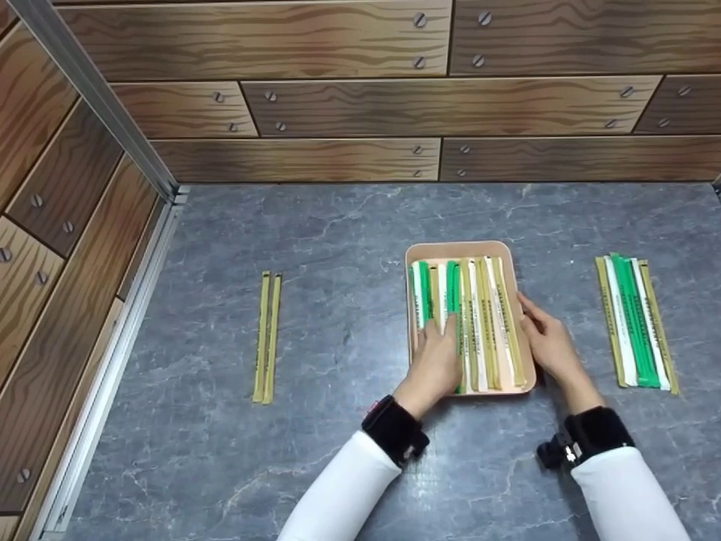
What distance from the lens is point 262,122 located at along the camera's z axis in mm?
778

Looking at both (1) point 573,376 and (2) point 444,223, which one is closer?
(1) point 573,376

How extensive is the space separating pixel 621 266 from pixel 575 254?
8.1 cm

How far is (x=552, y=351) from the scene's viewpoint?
570 millimetres

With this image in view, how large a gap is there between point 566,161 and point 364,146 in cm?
41.1

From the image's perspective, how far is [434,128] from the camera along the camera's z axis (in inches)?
29.44

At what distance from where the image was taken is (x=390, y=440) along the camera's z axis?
0.49m

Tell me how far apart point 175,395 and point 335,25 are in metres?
0.63

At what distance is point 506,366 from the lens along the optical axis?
2.096 feet

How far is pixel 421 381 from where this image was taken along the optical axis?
20.59 inches

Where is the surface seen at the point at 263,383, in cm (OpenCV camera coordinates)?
(-15.3, 18.0, 67.2)

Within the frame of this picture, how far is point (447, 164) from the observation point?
0.83m

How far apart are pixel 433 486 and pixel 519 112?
629mm

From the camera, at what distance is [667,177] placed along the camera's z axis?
0.81m

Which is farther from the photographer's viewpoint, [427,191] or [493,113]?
[427,191]

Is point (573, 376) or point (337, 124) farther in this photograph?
point (337, 124)

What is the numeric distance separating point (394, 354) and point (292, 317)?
0.19 m

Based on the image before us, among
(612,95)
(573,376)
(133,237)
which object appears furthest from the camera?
(133,237)

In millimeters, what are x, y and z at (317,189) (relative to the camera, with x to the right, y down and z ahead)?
(-89, -172, 871)

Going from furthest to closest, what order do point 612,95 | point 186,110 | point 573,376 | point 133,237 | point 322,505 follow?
point 133,237 > point 186,110 > point 612,95 > point 573,376 > point 322,505

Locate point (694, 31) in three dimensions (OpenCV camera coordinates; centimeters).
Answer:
(49.5, -35.5, 56.1)

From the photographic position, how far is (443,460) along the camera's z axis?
1.931 ft

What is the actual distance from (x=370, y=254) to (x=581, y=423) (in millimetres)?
440
